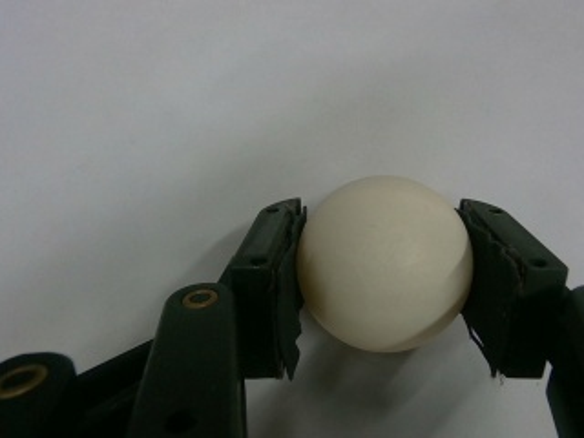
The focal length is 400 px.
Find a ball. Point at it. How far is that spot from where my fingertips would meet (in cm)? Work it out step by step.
Where the fingertips would meet: at (376, 245), depth ≈ 11.4 cm
Ball: at (384, 249), depth ≈ 6.7 cm
Ahead = object depth - fingertip depth = 6.7 - 11.4 = -4.7 cm
Right of the fingertips ≈ -0.3 cm
Down from the fingertips ≈ -0.2 cm
Distance = √(ahead² + right² + down²) = √((-4.7)² + (-0.3)² + (-0.2)²) = 4.7 cm
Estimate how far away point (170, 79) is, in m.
0.13
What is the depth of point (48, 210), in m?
0.11
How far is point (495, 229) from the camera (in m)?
0.08
